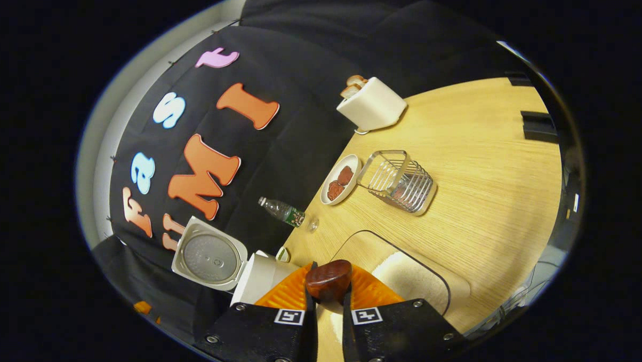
What's the distance from my viewpoint to the surface at [409, 85], in millimeters?

677 millimetres

What's the distance from my viewpoint to the surface at [240, 204], in millimeters?

743 millimetres

What's the distance from my viewpoint to the surface at [200, 125], in millimeters?

620 millimetres

What's the distance from my viewpoint to the surface at [243, 196], in millimeters?

741 millimetres

What's the distance from my viewpoint to the surface at [224, 128], in millimeters?

661 millimetres

What's the distance from my viewpoint to the surface at [409, 112], in millimeters?

465 millimetres

What is the Euclidean distance between the surface at [409, 85] and the surface at [310, 284], in millimeters?

996 millimetres

